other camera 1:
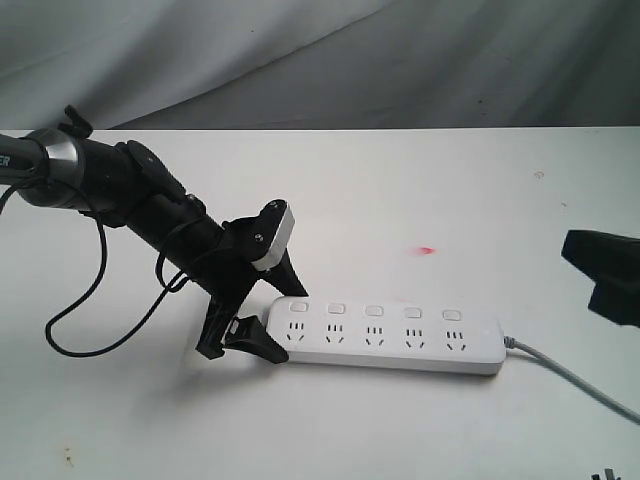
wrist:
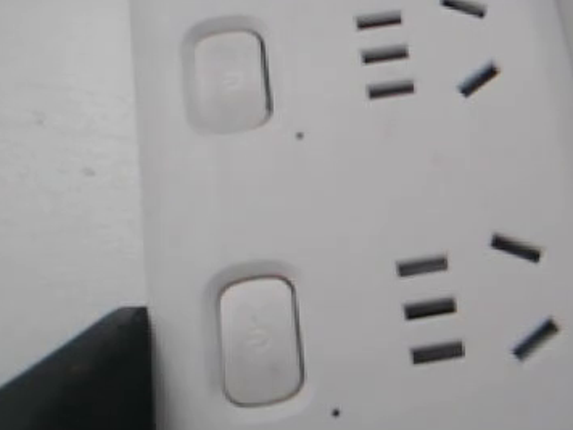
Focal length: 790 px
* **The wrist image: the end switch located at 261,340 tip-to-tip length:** 17 millimeters
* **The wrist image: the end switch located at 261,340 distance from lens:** 109 millimeters
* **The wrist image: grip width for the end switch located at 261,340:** 11 millimeters
